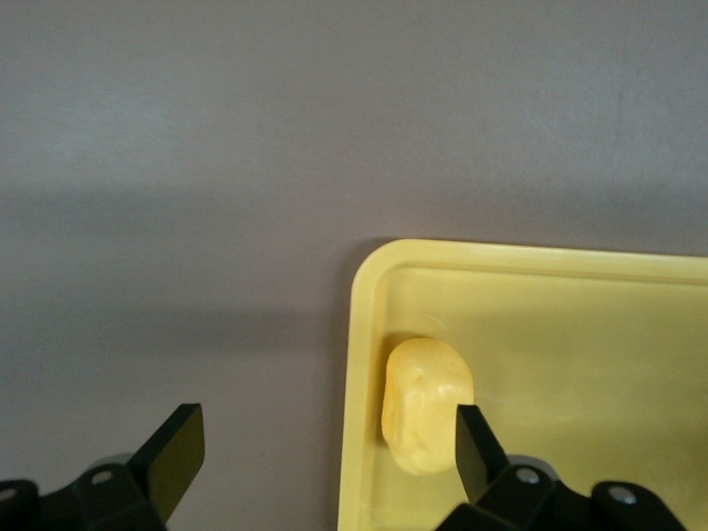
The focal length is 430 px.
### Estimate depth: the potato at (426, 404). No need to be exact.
Close to 26 cm.

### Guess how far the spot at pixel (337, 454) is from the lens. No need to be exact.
Its depth is about 32 cm.

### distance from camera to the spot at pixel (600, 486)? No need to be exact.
It's roughly 10 cm from the lens.

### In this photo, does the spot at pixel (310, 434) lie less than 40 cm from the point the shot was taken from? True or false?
True.

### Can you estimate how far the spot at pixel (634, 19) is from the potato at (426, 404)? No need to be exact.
About 26 cm.

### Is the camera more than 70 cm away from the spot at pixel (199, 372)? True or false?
False.

